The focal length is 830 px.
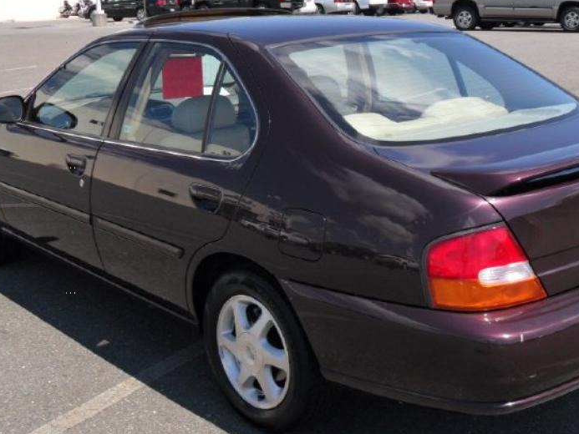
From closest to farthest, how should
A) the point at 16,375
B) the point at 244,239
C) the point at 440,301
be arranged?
the point at 440,301
the point at 244,239
the point at 16,375

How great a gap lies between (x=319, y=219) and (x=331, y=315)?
33 cm

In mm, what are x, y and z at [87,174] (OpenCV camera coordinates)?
(-962, -202, 4006)

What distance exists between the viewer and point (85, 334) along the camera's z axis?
433 cm

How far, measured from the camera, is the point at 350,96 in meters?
3.31

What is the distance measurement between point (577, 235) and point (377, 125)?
88 cm

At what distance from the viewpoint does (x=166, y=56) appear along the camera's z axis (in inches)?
152

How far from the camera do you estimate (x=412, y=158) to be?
284 cm

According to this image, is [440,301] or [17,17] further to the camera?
[17,17]

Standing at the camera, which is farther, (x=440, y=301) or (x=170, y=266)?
(x=170, y=266)

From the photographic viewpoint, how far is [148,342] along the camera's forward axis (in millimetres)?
4202

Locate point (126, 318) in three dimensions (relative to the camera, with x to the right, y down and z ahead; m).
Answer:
(-0.87, 0.54, 4.51)

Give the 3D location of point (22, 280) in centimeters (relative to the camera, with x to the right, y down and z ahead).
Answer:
(-162, 39, 514)

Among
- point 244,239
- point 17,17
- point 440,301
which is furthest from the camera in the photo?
point 17,17

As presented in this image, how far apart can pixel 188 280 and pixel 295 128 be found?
83 centimetres

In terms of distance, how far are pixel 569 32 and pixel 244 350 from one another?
25.3 m

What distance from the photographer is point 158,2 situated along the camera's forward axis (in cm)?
4057

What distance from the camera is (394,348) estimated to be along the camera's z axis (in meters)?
2.69

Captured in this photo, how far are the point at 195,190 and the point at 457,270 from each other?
122 cm

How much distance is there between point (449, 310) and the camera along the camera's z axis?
260 cm

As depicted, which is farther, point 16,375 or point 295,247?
point 16,375

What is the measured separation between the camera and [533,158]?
2.76 m

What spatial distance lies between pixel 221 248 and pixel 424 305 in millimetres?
918
